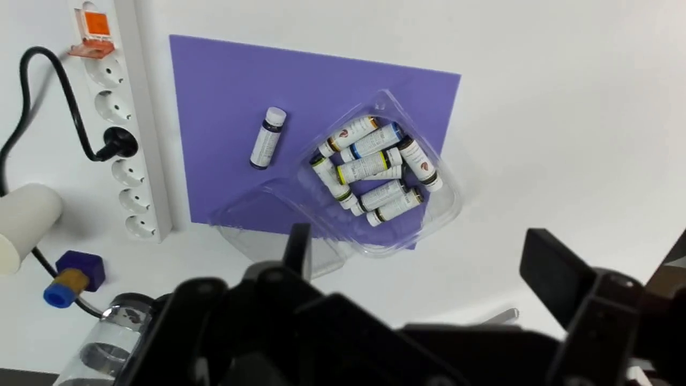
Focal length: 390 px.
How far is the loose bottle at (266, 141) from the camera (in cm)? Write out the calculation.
Real size ≈ 8.1 cm
Edge pixels: (257, 168), (279, 108)
Size in the image = √((279 − 257)² + (168 − 108)²) = 64 px
Depth = focal length × real size / size in the image = 390 × 8.1 / 64 = 49.4 cm
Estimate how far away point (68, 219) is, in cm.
59.0
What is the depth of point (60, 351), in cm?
77.3
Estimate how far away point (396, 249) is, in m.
0.564
